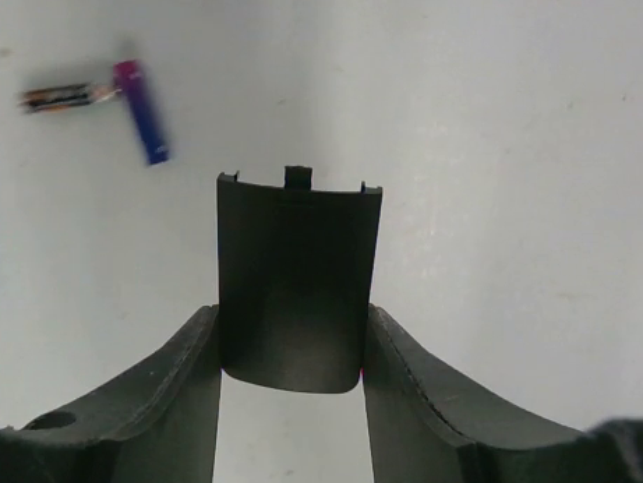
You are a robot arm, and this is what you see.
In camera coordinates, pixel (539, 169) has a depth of 23 cm.
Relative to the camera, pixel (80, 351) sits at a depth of 26 cm.
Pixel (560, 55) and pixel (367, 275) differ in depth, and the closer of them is pixel (367, 275).
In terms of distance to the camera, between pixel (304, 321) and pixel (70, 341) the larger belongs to pixel (70, 341).
